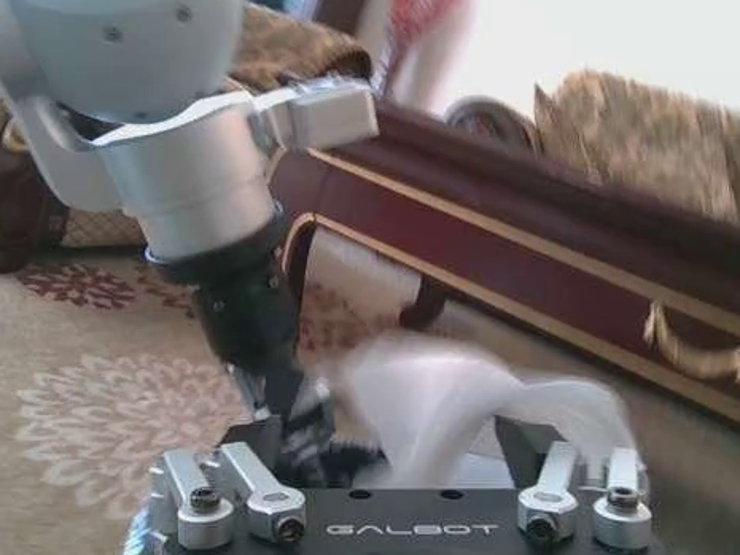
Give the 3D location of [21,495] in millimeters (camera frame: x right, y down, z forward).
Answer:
(-368, 231, 643)

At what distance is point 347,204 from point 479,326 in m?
1.106

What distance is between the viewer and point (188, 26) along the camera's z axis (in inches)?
9.30

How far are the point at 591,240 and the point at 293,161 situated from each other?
0.469 metres

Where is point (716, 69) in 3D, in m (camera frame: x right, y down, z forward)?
(1.397, -0.841, 2.534)

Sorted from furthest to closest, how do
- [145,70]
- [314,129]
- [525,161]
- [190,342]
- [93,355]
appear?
1. [190,342]
2. [93,355]
3. [525,161]
4. [314,129]
5. [145,70]

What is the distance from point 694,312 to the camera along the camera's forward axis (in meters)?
0.738

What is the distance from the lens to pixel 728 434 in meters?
1.763

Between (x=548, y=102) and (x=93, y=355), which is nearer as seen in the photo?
(x=93, y=355)

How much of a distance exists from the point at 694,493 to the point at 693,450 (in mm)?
292

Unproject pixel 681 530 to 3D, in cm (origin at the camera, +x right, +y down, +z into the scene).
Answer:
(55.2, 44.9, 109.4)

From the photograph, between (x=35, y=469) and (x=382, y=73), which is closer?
(x=35, y=469)

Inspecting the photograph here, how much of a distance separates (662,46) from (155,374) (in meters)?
2.523

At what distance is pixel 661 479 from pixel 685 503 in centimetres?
7.6

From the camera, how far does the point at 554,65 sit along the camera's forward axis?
283.1 centimetres

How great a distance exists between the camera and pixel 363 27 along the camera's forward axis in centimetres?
325.1

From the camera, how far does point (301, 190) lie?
38.88 inches

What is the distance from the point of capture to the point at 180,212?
0.874 ft

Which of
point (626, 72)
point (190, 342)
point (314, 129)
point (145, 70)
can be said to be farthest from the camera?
point (626, 72)

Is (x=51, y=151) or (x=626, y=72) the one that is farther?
(x=626, y=72)

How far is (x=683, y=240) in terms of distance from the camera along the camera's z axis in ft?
2.376

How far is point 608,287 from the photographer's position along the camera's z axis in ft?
2.567

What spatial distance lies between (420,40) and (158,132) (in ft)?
10.138
